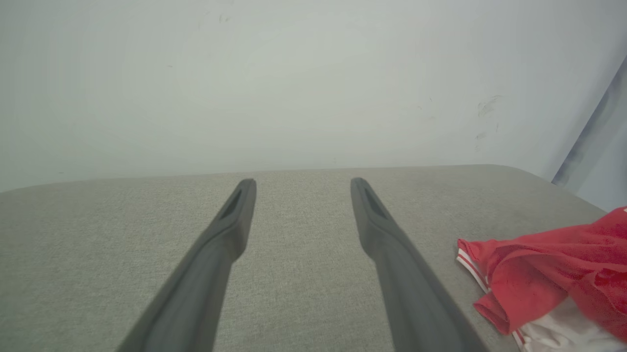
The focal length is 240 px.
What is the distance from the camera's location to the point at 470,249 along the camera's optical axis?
0.28m

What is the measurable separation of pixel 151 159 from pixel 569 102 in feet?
4.16

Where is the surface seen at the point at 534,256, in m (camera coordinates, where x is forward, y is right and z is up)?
(0.209, 0.203, -0.083)

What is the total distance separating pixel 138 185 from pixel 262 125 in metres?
0.28

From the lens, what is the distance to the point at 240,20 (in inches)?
18.28

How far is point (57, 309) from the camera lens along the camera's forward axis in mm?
187

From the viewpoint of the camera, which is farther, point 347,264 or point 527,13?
point 527,13

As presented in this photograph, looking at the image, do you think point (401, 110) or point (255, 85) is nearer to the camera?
point (255, 85)

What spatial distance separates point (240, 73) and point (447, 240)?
1.590ft

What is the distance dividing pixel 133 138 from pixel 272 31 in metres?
0.38

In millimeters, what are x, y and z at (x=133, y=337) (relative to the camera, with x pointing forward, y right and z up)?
(48, -38, -36)

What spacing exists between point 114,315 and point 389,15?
662 mm

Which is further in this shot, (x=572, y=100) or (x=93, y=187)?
(x=572, y=100)

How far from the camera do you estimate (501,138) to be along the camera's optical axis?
0.77m

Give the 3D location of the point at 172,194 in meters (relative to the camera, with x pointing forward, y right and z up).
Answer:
(0.358, -0.209, -0.041)

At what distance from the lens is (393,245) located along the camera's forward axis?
71 millimetres

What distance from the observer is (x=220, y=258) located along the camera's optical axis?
69 millimetres

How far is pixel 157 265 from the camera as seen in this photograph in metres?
0.24

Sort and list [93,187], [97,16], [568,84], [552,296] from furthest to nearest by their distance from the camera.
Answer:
[568,84] → [97,16] → [93,187] → [552,296]

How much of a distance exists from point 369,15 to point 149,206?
0.55 meters

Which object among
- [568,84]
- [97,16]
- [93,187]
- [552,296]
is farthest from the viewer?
[568,84]

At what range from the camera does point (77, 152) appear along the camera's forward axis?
505mm

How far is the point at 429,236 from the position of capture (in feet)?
1.01
